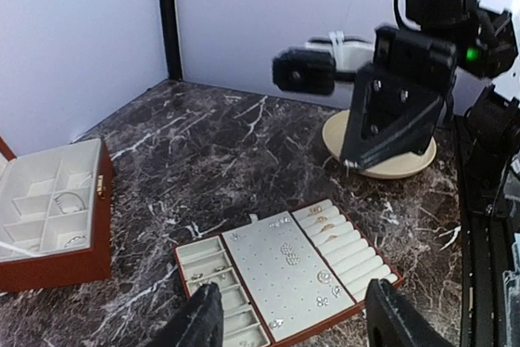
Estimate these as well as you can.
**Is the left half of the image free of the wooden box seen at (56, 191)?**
no

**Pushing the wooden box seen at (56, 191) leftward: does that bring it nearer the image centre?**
no

